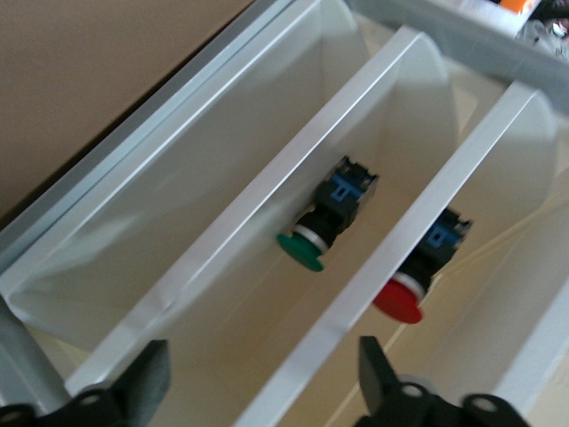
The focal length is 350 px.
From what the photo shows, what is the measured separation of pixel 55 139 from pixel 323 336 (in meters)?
0.158

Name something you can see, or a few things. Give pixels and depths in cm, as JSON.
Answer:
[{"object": "red-capped button", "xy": [402, 298], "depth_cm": 22.4}, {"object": "green-capped button", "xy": [311, 245], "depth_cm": 23.1}]

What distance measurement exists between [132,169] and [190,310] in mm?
86

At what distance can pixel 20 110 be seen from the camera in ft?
0.483

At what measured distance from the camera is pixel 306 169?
202mm

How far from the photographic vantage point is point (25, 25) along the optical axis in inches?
5.16

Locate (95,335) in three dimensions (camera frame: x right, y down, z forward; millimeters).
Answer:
(-109, 68, 195)

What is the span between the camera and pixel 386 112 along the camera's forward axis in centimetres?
25.1

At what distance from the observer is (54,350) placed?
17.0 cm

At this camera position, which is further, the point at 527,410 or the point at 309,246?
the point at 309,246

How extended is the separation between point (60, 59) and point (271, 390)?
6.62 inches

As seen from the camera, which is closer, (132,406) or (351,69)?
(132,406)

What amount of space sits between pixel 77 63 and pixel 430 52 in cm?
18.6

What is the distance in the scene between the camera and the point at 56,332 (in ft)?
0.582

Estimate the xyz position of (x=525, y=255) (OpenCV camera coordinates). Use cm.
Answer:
(15.9, 2.6, 22.7)

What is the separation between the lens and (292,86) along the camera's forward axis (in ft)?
0.817

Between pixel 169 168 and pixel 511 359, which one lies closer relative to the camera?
pixel 511 359

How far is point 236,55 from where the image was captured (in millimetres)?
203
